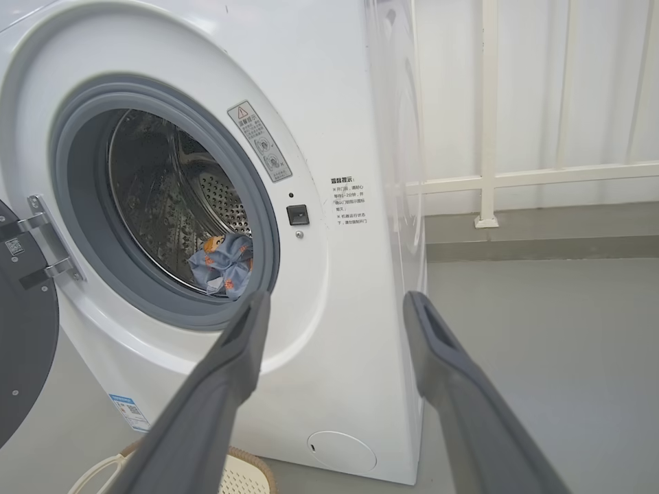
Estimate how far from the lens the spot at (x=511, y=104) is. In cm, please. It's roughly 88.2 cm from the lens.
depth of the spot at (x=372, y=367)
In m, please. Depth: 0.377 m.
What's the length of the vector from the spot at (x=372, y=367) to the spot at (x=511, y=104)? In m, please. roughly 0.838 m
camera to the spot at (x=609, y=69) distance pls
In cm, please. The depth is 79.1 cm.
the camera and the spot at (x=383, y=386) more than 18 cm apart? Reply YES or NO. YES.
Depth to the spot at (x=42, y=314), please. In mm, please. Around 454 mm.
